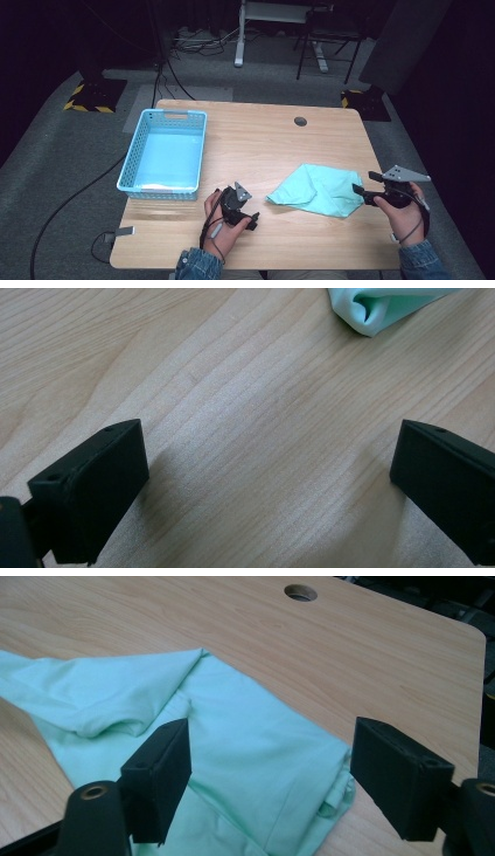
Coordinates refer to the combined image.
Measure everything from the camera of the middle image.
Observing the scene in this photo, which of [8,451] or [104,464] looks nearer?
[104,464]

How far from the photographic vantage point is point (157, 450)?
10.0 cm

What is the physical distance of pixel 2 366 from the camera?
0.382 feet

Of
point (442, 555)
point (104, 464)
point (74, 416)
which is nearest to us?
point (104, 464)

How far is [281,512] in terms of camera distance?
0.090 m

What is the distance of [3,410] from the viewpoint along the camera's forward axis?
107mm

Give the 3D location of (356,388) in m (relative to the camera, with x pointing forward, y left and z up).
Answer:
(0.111, -0.048, 0.017)

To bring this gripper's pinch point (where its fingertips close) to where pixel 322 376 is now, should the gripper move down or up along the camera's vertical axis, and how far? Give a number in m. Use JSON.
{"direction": "up", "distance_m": 0.025}

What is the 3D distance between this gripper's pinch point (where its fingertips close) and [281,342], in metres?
0.045

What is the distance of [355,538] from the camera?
0.285 ft

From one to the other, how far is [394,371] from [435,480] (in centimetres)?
6.3

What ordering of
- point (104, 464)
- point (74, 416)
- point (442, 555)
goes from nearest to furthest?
point (104, 464), point (442, 555), point (74, 416)

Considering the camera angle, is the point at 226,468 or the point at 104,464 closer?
the point at 104,464

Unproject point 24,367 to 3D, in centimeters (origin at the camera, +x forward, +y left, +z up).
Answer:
(11.6, 10.3, 2.8)

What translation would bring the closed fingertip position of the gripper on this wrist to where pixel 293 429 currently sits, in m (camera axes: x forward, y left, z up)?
(-0.008, -0.009, 0.001)

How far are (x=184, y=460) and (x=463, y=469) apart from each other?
3.38 inches

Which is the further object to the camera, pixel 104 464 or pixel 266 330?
pixel 266 330

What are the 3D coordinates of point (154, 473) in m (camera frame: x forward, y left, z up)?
(0.096, 0.035, -0.017)

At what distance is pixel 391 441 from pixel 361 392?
0.080 feet

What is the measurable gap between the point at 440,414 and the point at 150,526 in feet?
0.405

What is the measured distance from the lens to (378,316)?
110 millimetres

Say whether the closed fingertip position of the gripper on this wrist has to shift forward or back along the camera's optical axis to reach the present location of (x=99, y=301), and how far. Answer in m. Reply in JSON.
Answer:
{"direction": "forward", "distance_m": 0.022}

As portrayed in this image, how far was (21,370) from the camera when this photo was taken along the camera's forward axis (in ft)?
0.379

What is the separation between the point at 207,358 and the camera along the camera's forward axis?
118 millimetres

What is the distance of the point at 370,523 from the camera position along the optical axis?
0.291ft

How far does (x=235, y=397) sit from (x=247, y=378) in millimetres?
11
